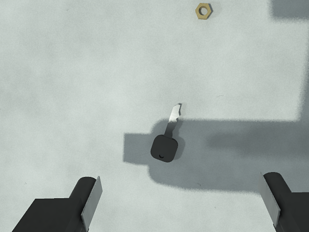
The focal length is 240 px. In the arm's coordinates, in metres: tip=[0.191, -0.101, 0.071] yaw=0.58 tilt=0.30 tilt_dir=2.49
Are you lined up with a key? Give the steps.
Key: at (167, 140)
Where the gripper would land: (184, 158)
Gap right in the picture ≈ -0.013 m
Gap up in the picture ≈ 0.017 m
Picture right, in the arm's axes = (cos(yaw), sin(yaw)) = (cos(0.58), sin(0.58)) = (0.836, 0.548)
Picture up, in the arm's axes = (-sin(yaw), cos(yaw)) = (-0.548, 0.836)
Move = gap right * picture right + gap up * picture up = -0.013 * (0.836, 0.548) + 0.017 * (-0.548, 0.836) = (-0.020, 0.007) m
New position = tip + move = (0.191, -0.101) + (-0.020, 0.007) = (0.171, -0.094) m
Distance to move = sqrt((-0.020)^2 + 0.007^2) = 0.021 m
Lined up (within 0.02 m)? 0.021 >= 0.02, so no
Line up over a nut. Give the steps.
Nut: at (202, 6)
Where the gripper would land: (184, 158)
Gap right in the picture ≈ 0.014 m
Gap up in the picture ≈ 0.111 m
Picture right, in the arm's axes = (cos(yaw), sin(yaw)) = (cos(0.58), sin(0.58)) = (0.836, 0.548)
Picture up, in the arm's axes = (-sin(yaw), cos(yaw)) = (-0.548, 0.836)
Move = gap right * picture right + gap up * picture up = 0.014 * (0.836, 0.548) + 0.111 * (-0.548, 0.836) = (-0.049, 0.100) m
New position = tip + move = (0.191, -0.101) + (-0.049, 0.100) = (0.142, -0.001) m
Distance to move = sqrt((-0.049)^2 + 0.100^2) = 0.111 m
Already lined up (within 0.02 m)? 0.111 >= 0.02, so no
